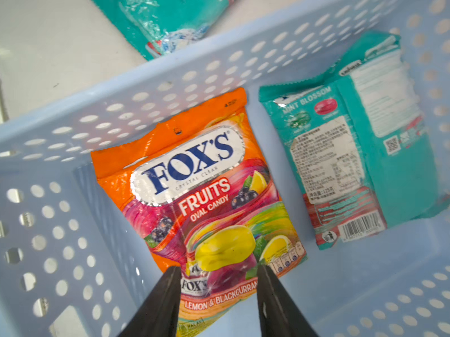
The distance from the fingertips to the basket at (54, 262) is 4 inches.
